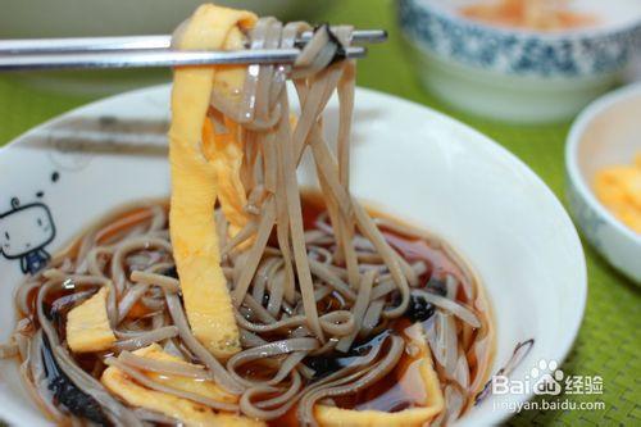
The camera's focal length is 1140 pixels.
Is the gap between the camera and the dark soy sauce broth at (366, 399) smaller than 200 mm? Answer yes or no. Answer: No.
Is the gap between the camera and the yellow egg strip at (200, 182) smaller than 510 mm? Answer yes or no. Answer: Yes.
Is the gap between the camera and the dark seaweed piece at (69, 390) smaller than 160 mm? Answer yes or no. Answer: No.
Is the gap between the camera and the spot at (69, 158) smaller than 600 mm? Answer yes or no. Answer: Yes.
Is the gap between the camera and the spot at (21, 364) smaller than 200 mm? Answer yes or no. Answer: No.
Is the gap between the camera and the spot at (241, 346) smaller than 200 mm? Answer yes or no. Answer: No.
